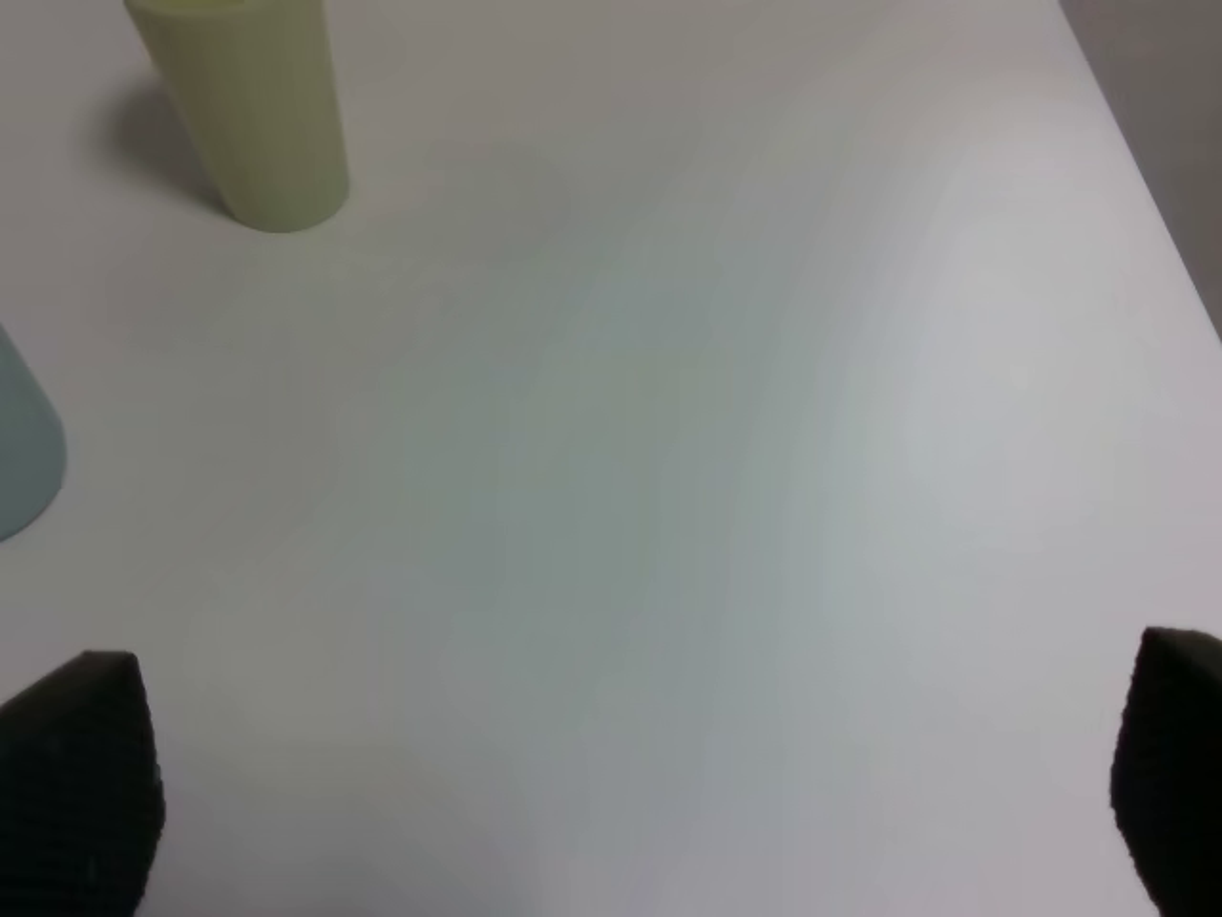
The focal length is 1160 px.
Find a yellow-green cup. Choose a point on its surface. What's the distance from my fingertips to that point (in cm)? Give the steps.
Where the fingertips would meet: at (639, 749), depth ~ 12.0 cm
Yellow-green cup: at (251, 106), depth ~ 42.2 cm
Forward = object depth - fingertip depth = 42.2 - 12.0 = 30.2 cm
Right of the fingertips ~ -13.3 cm
Down from the fingertips ~ -15.7 cm
Straight-line distance = sqrt(forward**2 + right**2 + down**2) = sqrt(30.2**2 + (-13.3)**2 + (-15.7)**2) = 36.5 cm
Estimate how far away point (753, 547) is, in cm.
41.0
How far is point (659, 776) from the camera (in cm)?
35.7
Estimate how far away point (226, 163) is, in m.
0.45
